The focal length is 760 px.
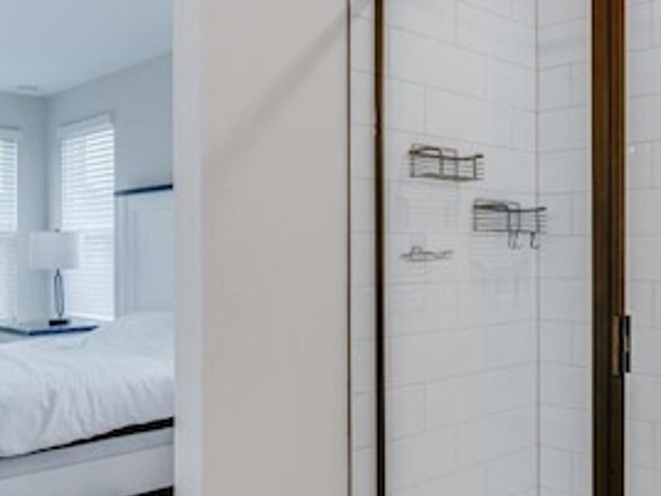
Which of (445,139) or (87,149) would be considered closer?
(445,139)

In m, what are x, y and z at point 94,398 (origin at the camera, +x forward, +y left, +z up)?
(3.66, 1.07, -0.70)

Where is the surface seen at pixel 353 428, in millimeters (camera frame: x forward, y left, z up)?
(2184, -75, -515)

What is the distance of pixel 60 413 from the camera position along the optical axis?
3.55 meters

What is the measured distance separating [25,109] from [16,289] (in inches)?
57.6

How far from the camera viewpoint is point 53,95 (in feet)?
21.3

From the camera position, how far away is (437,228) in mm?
2403

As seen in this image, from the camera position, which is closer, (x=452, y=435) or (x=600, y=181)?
(x=600, y=181)

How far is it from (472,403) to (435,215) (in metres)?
0.65

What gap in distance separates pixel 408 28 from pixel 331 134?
43 cm

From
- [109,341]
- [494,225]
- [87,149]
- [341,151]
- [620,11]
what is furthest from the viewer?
[87,149]

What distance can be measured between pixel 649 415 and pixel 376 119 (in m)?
1.30

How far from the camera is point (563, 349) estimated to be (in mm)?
2687

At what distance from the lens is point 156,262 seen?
5.18 m

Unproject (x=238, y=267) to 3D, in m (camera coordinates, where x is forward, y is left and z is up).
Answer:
(1.92, 0.22, -0.05)

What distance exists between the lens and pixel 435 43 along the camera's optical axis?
2.36m

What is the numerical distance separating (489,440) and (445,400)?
30 cm

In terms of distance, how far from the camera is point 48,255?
582 centimetres

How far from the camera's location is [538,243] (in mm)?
2717

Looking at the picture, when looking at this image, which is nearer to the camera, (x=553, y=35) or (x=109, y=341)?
(x=553, y=35)

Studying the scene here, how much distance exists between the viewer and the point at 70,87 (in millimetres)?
6189

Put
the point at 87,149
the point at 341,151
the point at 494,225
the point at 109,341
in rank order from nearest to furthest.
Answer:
the point at 341,151, the point at 494,225, the point at 109,341, the point at 87,149

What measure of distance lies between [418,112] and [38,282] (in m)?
5.00
